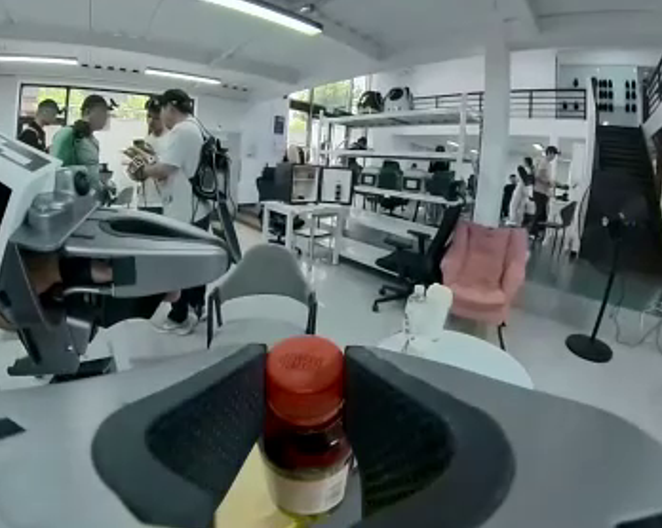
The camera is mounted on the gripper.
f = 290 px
Prompt: Depth of the spot at pixel (194, 312) from the viewer?
Response: ~216 centimeters

Prompt: Depth of the spot at pixel (411, 56) from the viewer?
Response: ~291 centimeters

Prompt: Depth of the spot at pixel (120, 12) from the viewer?
Response: ~194 centimeters

Prompt: Depth of the spot at pixel (565, 253) from the viewer?
Response: ~367 centimeters

Prompt: Depth of the spot at pixel (491, 266) from the viewer?
Response: ~230 centimeters

Prompt: Depth of the spot at pixel (312, 52) from the viewer?
Response: ~341 centimeters

Prompt: what depth is the spot at pixel (322, 187) at
Response: ~329 centimeters

